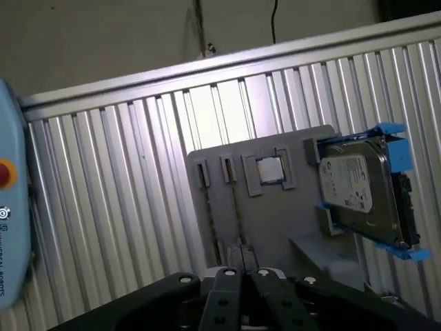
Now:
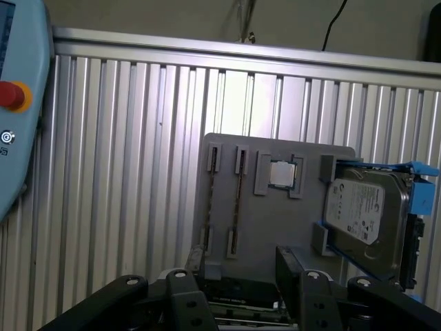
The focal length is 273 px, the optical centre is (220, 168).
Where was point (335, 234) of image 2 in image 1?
[338, 211]
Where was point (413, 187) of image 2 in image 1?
[387, 147]
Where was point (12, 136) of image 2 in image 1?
[8, 211]
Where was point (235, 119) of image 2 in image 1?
[211, 131]
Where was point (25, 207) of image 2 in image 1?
[39, 273]
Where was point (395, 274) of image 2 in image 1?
[397, 234]
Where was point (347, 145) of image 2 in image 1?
[324, 123]
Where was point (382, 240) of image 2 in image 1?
[377, 205]
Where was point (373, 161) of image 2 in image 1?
[353, 131]
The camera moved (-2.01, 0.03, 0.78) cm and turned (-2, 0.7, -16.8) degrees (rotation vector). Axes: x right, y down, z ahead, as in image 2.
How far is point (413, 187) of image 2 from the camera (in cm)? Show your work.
Same point in image 1: (387, 147)
Lens distortion: small
With the camera's turn undone = (387, 147) rotated by (2, -0.7, 16.8) degrees = (383, 186)
Parallax in x = 383 − 413 = -30 px
Pixels from centre = 383 − 220 = 163 px
Depth = (focal length × move right − pixels from centre × move ahead) / parallax = (273 × (-2.01) − 163 × 0.78) / (-30) = (-548.73 − 127.14) / (-30) = -675.87 / (-30) = 22.5 cm
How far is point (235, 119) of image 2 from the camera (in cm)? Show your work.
Same point in image 1: (211, 131)
Lens distortion: small
With the camera's turn undone = (211, 131) rotated by (2, -0.7, 16.8) degrees = (220, 120)
Parallax in x = 220 − 235 = -15 px
Pixels from centre = 220 − 220 = 0 px
Depth = (focal length × move right − pixels from centre × move ahead) / parallax = (273 × (-2.01) − 0 × 0.78) / (-15) = (-548.73 − 0) / (-15) = -548.73 / (-15) = 36.6 cm
